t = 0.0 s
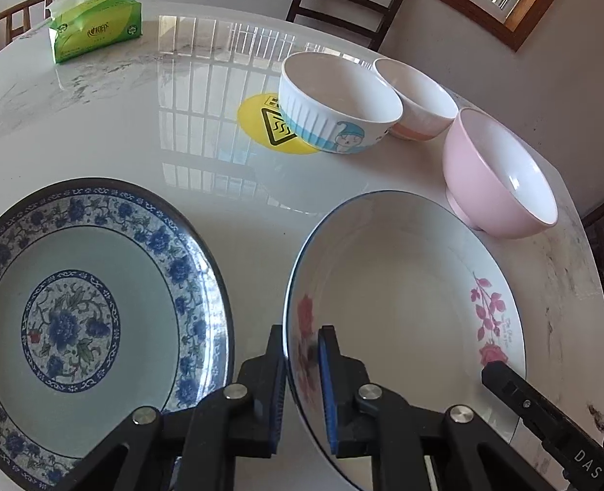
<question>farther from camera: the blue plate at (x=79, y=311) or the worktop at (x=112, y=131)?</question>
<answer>The worktop</answer>
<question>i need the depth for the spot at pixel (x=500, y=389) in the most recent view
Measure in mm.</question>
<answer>Roughly 134mm</answer>
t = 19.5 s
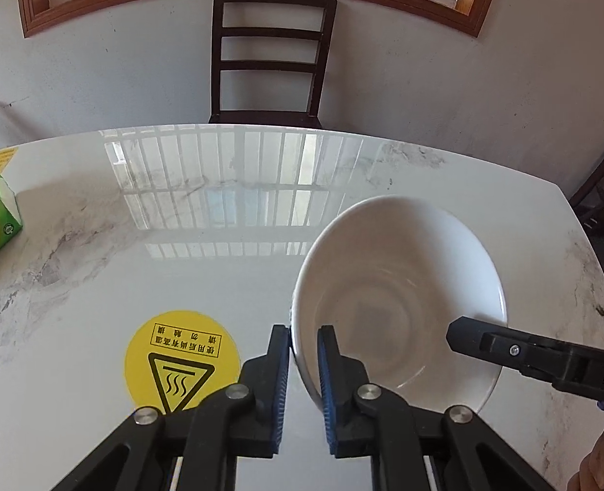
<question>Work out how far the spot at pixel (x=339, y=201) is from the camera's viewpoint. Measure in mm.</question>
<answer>Roughly 326mm</answer>
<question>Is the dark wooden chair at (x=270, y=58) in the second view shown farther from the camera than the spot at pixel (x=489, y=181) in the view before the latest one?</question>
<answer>Yes</answer>
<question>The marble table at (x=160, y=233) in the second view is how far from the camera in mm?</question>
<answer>Roughly 272mm</answer>
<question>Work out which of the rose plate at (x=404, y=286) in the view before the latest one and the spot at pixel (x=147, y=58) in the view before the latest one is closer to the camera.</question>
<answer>The rose plate at (x=404, y=286) in the view before the latest one</answer>
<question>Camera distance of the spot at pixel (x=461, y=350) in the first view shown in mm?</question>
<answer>Roughly 176mm</answer>
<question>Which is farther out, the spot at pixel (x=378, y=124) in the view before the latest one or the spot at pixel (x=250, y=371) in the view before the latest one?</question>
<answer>The spot at pixel (x=378, y=124) in the view before the latest one</answer>
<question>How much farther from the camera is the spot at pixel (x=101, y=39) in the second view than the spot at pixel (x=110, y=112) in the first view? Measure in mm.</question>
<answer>368mm</answer>
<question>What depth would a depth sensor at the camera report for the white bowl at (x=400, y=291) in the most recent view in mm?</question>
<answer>Roughly 156mm</answer>
